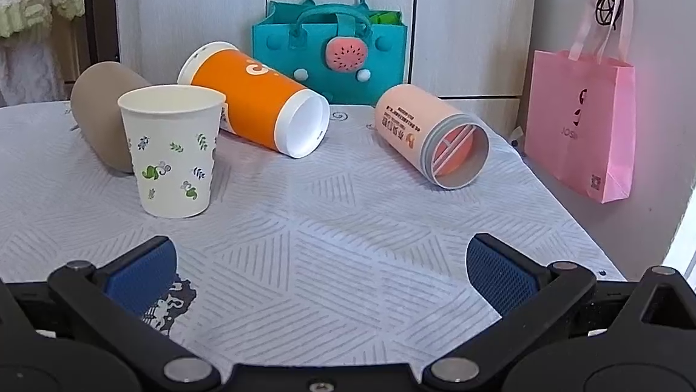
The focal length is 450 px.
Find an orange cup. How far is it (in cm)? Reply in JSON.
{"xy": [269, 109], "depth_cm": 38.2}
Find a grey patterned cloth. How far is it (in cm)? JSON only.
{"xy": [326, 257], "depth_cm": 27.4}
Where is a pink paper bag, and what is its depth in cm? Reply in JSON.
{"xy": [582, 95], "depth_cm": 82.5}
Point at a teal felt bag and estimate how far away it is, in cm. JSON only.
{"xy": [346, 51], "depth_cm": 83.2}
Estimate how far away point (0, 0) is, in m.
0.624
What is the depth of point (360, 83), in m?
0.889
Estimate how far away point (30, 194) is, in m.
0.312
